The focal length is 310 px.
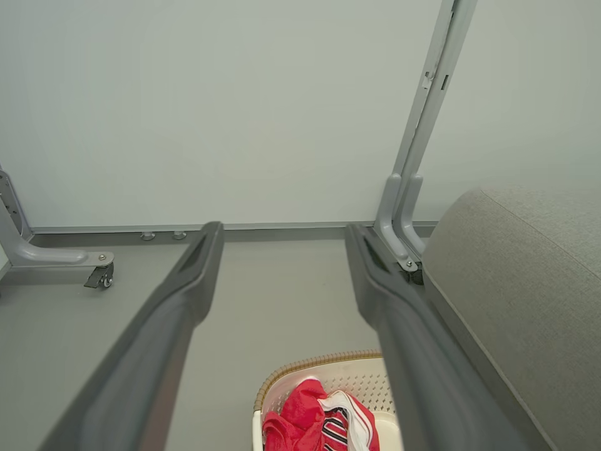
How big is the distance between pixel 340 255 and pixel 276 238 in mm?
210

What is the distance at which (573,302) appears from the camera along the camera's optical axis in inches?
17.50

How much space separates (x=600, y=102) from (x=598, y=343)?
900 mm

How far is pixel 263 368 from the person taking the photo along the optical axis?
2.019ft

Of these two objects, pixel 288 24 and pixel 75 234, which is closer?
pixel 288 24

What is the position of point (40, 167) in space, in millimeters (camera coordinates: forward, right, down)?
(672, -621, -141)

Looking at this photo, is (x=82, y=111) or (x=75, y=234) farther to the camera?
(x=75, y=234)

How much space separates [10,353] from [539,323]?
3.160 ft

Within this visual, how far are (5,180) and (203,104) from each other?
0.51m

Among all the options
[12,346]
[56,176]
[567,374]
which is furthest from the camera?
[56,176]

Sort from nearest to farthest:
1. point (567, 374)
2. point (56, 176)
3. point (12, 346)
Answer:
1. point (567, 374)
2. point (12, 346)
3. point (56, 176)

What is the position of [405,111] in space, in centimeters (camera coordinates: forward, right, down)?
(82.3, 27.1, -29.6)

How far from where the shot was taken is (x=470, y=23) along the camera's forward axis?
0.74 metres

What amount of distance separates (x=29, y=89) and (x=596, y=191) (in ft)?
3.85

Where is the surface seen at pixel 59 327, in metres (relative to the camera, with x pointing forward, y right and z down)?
(0.608, -0.528, 0.225)

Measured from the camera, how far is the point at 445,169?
0.94m

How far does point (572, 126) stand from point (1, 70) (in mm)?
1493

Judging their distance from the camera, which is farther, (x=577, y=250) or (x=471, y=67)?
(x=471, y=67)

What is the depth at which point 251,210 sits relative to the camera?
0.87 m

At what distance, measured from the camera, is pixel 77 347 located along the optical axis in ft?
1.90

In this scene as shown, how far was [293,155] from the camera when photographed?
0.81 metres

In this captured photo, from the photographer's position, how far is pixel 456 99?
83.3cm

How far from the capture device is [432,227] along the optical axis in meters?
1.06
